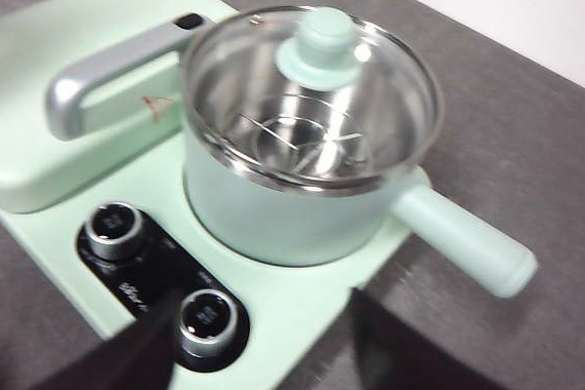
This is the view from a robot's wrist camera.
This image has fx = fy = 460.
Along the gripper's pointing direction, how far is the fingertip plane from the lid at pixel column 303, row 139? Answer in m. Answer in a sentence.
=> The approach-axis offset between the TCP and the lid at pixel column 303, row 139 is 0.23 metres.
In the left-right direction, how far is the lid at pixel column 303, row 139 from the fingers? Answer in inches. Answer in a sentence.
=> The arm's lateral step to align the jaws with the lid at pixel column 303, row 139 is 1 inch to the right.
